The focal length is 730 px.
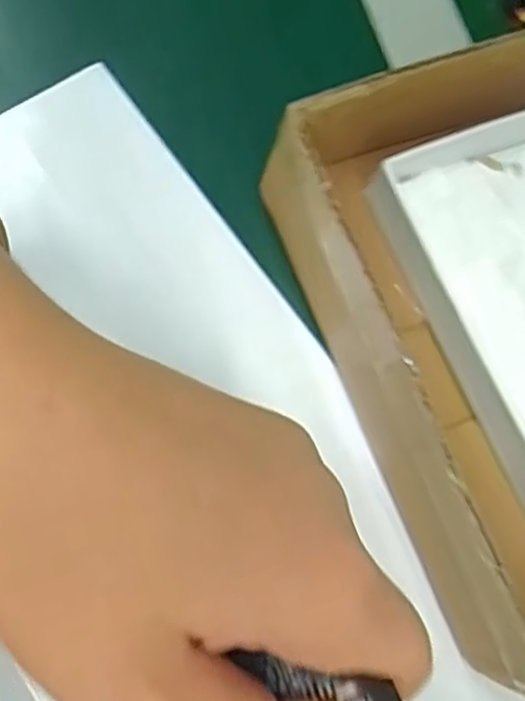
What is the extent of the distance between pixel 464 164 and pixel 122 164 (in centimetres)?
14.3

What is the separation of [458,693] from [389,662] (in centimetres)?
13.2

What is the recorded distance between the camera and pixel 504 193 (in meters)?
0.314

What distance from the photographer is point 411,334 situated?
0.980 ft

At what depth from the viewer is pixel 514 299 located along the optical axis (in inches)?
11.83

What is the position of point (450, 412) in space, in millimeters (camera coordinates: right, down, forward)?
(71, 23, 296)

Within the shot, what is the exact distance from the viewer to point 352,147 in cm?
30.2

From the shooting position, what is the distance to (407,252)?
297 millimetres

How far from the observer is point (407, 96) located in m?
0.276

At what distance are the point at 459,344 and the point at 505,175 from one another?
0.079m

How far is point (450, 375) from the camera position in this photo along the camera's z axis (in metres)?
0.297

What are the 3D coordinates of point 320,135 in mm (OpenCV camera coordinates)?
(22, -82, 277)

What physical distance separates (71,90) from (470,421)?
0.694ft

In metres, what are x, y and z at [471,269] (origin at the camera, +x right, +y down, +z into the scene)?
(0.080, -0.033, 0.298)

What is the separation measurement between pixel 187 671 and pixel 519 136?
0.874 ft

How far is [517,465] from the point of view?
0.291 meters

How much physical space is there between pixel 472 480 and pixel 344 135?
14.1 cm

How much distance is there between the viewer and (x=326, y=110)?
25.6 cm
